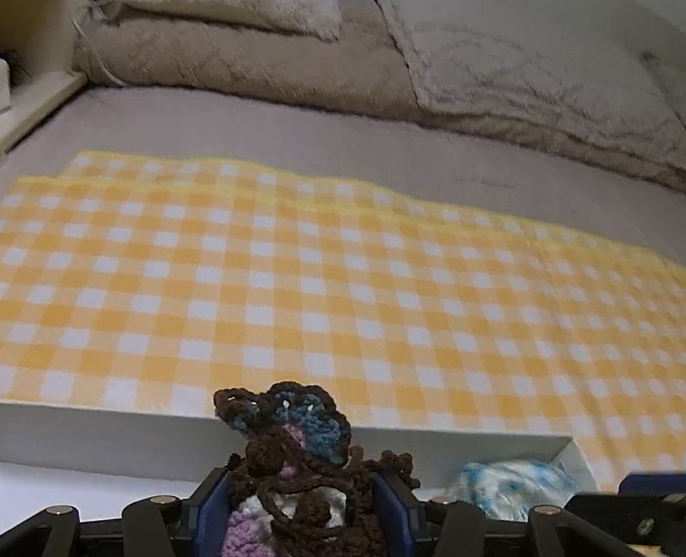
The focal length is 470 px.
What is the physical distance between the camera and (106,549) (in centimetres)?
7.8

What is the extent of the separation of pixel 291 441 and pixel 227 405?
3.1 centimetres

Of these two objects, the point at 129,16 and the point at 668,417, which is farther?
the point at 129,16

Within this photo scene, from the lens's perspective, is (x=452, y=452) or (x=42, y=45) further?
(x=42, y=45)

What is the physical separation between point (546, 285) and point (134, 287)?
36.6 centimetres

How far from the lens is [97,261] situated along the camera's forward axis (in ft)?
1.05

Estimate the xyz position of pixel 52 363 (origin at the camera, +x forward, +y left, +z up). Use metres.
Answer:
(0.238, 0.170, -0.044)

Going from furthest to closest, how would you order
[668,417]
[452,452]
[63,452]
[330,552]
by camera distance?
1. [668,417]
2. [452,452]
3. [63,452]
4. [330,552]

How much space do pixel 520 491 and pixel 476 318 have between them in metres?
0.19

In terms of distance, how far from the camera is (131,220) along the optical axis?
1.203 ft

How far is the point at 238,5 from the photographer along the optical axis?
640 mm

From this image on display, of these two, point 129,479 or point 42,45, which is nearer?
point 129,479

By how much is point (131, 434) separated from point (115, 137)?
1.418 ft

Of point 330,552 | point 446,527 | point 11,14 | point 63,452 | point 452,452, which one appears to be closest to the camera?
point 446,527

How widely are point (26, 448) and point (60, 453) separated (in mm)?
18

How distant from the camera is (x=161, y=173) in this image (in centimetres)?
43.4

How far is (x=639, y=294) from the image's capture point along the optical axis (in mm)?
468

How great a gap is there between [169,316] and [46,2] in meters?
0.65

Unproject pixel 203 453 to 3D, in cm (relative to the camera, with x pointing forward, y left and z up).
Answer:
(19.2, 6.2, -7.6)

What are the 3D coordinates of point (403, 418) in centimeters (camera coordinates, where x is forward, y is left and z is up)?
(27.8, -3.8, -8.4)

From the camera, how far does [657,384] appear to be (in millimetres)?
357

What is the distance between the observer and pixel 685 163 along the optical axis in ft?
2.74

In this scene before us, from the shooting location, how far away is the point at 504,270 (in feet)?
1.43
